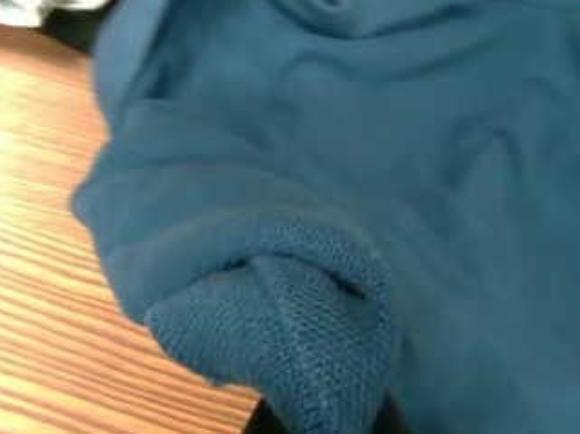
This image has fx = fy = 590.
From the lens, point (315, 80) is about forty-two centimetres away.
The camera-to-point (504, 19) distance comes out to forty-six centimetres.
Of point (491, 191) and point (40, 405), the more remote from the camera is point (491, 191).
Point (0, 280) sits thirty-seven centimetres from the camera.
